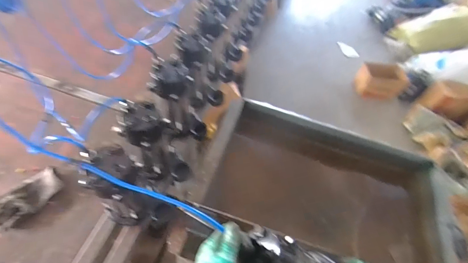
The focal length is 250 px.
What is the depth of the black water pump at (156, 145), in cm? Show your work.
Opposite edges: (124, 100), (182, 182)
Actual size ~ 25.4 cm
Size in pixels = sqrt((182 - 124)**2 + (182 - 100)**2) = 100 px
Depth = focal length * actual size / size in pixels = 250 * 25.4 / 100 = 63.5 cm
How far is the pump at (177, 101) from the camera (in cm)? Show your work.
Opposite edges: (158, 58), (185, 136)
Actual size ~ 23.9 cm
Size in pixels = sqrt((185 - 158)**2 + (136 - 58)**2) = 83 px
Depth = focal length * actual size / size in pixels = 250 * 23.9 / 83 = 72.0 cm
